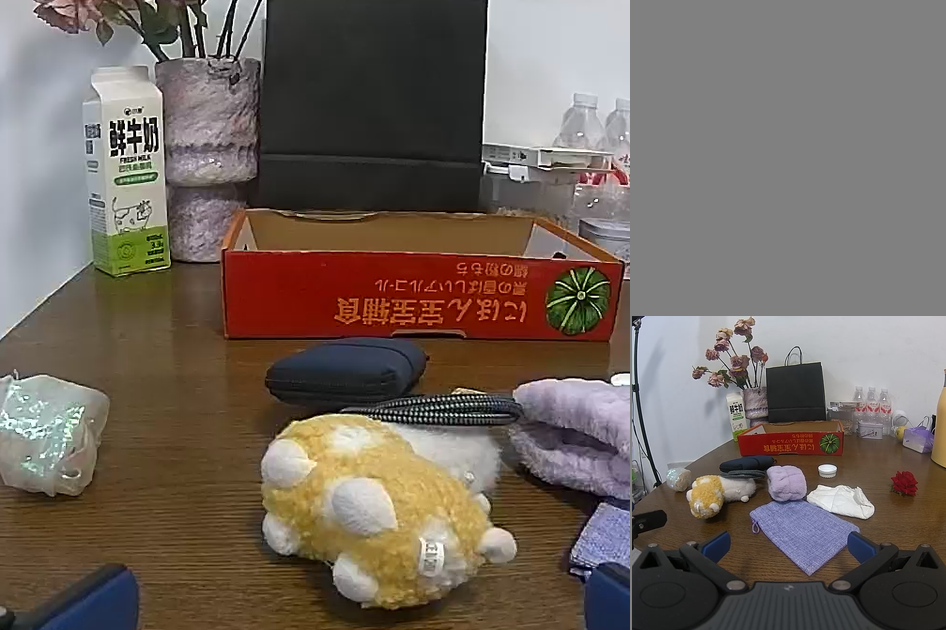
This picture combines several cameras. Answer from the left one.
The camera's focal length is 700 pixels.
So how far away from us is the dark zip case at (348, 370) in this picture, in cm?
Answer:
Approximately 36.1 cm.
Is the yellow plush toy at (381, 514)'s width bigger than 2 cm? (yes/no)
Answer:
yes
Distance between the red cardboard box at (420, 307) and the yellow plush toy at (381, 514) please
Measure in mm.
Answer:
Around 337 mm, point to point.
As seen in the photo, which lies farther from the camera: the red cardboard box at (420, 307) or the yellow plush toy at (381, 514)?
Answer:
The red cardboard box is more distant.
